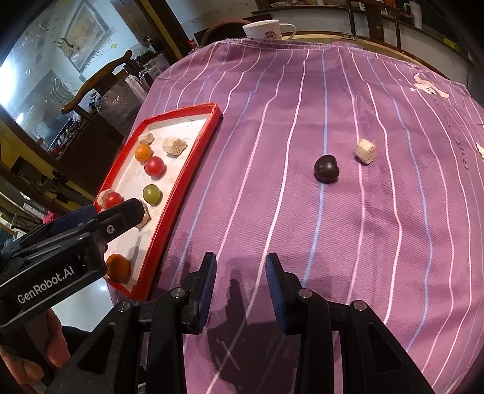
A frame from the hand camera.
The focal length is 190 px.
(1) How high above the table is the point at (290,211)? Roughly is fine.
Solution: roughly 0 cm
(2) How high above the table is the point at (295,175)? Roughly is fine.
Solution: roughly 0 cm
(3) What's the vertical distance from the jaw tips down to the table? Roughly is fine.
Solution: roughly 4 cm
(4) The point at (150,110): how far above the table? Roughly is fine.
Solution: roughly 2 cm
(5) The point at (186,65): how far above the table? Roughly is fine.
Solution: roughly 6 cm
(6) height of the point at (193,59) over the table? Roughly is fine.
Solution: roughly 6 cm
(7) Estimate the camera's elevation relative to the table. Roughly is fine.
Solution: roughly 17 cm
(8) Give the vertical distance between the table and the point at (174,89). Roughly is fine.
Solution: roughly 3 cm
